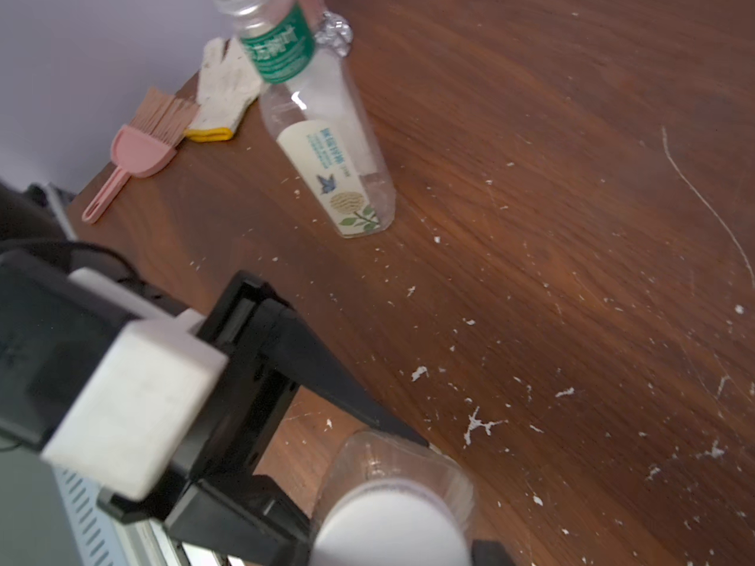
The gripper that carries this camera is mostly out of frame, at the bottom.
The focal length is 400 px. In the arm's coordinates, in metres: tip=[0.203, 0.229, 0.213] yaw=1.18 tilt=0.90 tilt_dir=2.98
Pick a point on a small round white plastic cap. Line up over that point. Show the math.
Small round white plastic cap: at (391, 563)
Spot straight below the gripper: (375, 565)
Offset right in the image ≈ 0.008 m
Offset up in the image ≈ 0.002 m
Image right, in the arm's axes = (cos(yaw), sin(yaw)) = (cos(1.18), sin(1.18)) = (0.381, 0.925)
Image up, in the arm's axes = (-sin(yaw), cos(yaw)) = (-0.925, 0.381)
Move = offset right × image right + offset up × image up = 0.008 × (0.381, 0.925) + 0.002 × (-0.925, 0.381) = (0.001, 0.008) m
Goal = tip + move = (0.203, 0.229) + (0.001, 0.008) = (0.204, 0.237) m
Distance to move = √(0.001² + 0.008²) = 0.008 m
Already lined up (within 0.02 m)? 0.008 < 0.02, so yes
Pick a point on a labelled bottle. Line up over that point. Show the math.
Labelled bottle: at (312, 110)
Spot straight below the gripper: (375, 565)
Offset right in the image ≈ -0.063 m
Offset up in the image ≈ 0.240 m
Image right, in the arm's axes = (cos(yaw), sin(yaw)) = (cos(1.18), sin(1.18)) = (0.381, 0.925)
Image up, in the arm's axes = (-sin(yaw), cos(yaw)) = (-0.925, 0.381)
Move = offset right × image right + offset up × image up = -0.063 × (0.381, 0.925) + 0.240 × (-0.925, 0.381) = (-0.246, 0.033) m
Goal = tip + move = (0.203, 0.229) + (-0.246, 0.033) = (-0.043, 0.262) m
Distance to move = √((-0.246)² + 0.033²) = 0.248 m
Already lined up (within 0.02 m)? 0.248 ≥ 0.02, so no
